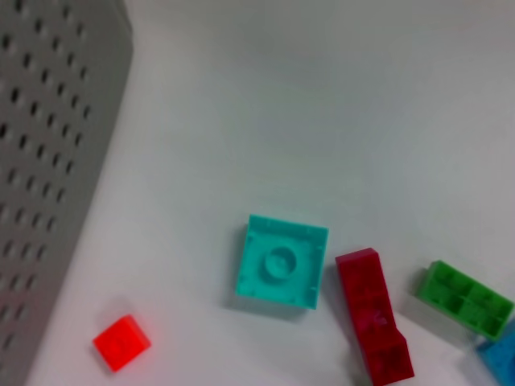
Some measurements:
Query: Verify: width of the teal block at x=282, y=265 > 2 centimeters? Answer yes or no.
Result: yes
